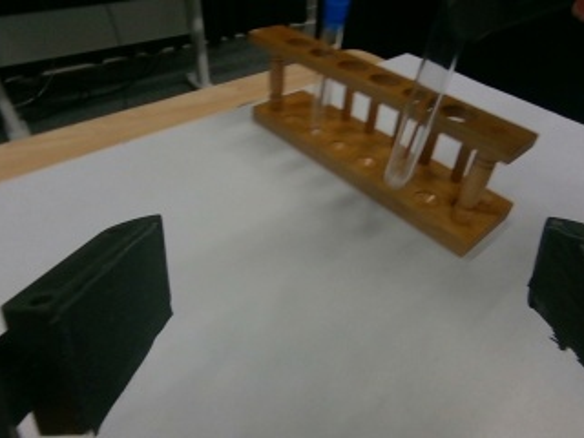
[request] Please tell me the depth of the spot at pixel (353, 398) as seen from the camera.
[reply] 19.6cm
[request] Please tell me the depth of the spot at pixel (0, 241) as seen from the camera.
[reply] 27.0cm
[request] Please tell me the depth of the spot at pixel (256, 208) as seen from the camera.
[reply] 29.9cm
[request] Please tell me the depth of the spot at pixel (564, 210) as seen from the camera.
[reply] 30.6cm
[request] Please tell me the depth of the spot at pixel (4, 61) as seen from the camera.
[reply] 138.9cm
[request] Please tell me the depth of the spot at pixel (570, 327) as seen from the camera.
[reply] 7.4cm
